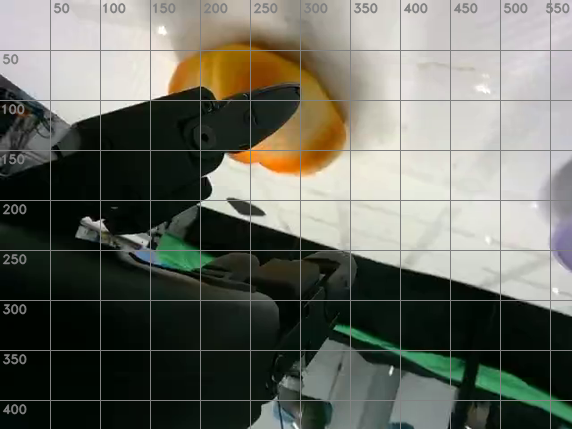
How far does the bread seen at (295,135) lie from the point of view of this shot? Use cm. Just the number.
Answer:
17.8
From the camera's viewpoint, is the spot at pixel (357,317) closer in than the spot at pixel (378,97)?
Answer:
no
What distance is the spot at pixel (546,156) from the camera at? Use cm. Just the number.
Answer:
16.8
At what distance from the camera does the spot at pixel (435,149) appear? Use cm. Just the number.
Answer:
19.7
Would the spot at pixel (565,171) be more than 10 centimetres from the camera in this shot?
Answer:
yes
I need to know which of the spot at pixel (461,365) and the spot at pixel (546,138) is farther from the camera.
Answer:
spot at pixel (461,365)
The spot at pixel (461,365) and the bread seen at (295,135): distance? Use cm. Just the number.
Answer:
71.5
